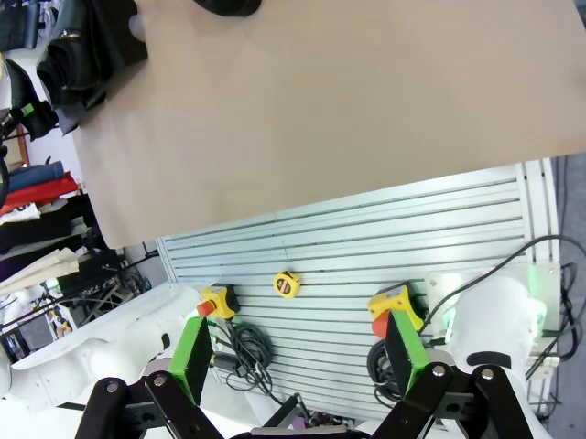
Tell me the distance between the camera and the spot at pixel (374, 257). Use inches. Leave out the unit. 23.7
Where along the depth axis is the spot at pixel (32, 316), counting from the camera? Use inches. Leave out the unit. 96.8
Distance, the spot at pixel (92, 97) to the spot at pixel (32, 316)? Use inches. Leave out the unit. 118.6
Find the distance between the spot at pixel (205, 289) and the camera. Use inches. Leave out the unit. 34.4
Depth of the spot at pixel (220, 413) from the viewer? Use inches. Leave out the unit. 41.5
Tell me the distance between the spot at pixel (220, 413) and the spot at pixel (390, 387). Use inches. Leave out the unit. 28.3
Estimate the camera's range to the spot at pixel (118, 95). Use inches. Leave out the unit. 26.2
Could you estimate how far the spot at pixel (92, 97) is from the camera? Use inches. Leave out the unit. 24.7
